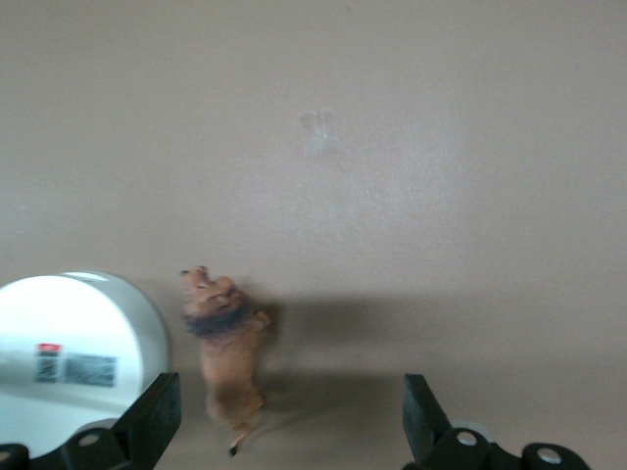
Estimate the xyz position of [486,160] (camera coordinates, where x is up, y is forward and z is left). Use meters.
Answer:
(0.052, 0.249, -0.112)

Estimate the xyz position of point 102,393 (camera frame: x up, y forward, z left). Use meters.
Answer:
(-0.097, 0.237, 0.135)

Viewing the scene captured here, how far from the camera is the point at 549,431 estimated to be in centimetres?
24.4

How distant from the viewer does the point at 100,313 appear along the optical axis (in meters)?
0.229

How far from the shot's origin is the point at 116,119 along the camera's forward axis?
265mm

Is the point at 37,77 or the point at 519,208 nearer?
the point at 519,208

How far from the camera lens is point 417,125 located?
25.2 cm

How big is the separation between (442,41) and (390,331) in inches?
7.72

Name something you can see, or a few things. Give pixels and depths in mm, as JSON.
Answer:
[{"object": "lion statue", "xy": [226, 359], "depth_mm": 208}]

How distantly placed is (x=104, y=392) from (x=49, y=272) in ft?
0.318

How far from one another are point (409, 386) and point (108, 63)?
28.4cm

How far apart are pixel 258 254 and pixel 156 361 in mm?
96

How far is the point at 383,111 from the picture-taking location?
25.3 cm

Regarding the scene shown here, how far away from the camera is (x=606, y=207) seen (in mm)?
243

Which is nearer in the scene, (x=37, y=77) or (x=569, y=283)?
(x=569, y=283)

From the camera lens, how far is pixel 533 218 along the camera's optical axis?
9.70 inches

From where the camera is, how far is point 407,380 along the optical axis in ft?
0.469
